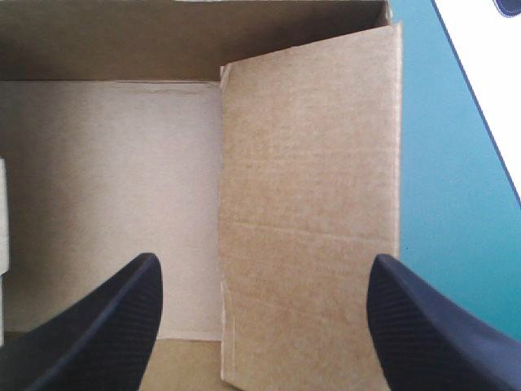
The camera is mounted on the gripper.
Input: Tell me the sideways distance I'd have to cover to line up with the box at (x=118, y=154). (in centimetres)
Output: left by 10.2 cm
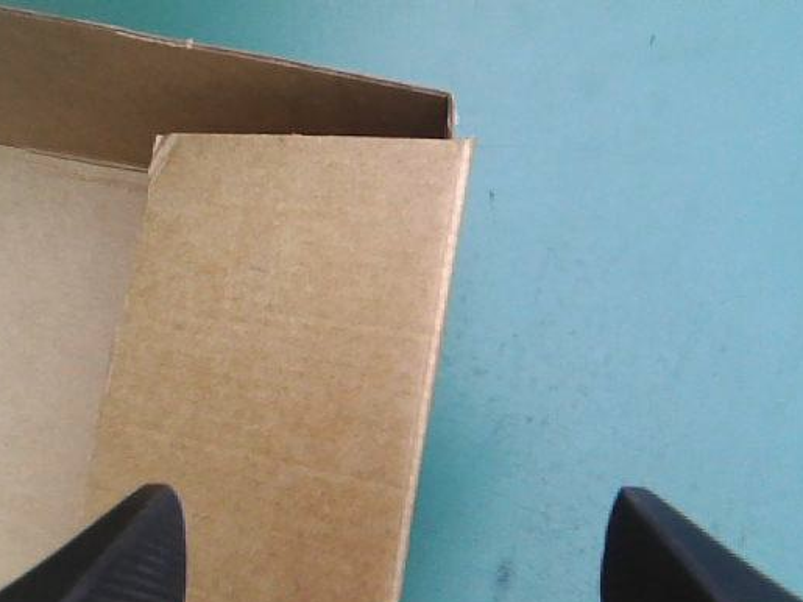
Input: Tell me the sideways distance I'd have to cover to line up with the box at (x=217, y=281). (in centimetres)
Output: left by 4.7 cm
